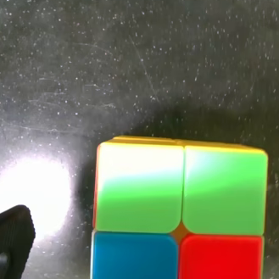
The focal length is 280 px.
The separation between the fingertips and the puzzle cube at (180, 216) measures 0.9 inches.
